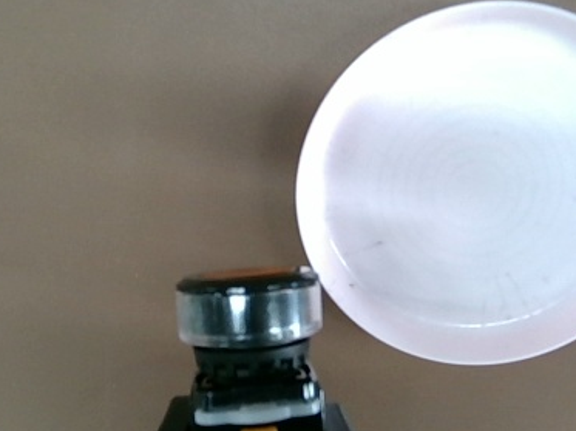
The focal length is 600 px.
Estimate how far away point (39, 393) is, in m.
0.38
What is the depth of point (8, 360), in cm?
36.9
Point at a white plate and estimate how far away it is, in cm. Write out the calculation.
Position in the image: (490, 173)
Endpoints: (489, 2), (489, 362)
Size in the image = 362 - 2 = 360 px
True size ≈ 18.6 cm
Depth = focal length · true size / size in the image = 600 · 18.6 / 360 = 31.0 cm
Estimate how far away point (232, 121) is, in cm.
31.1
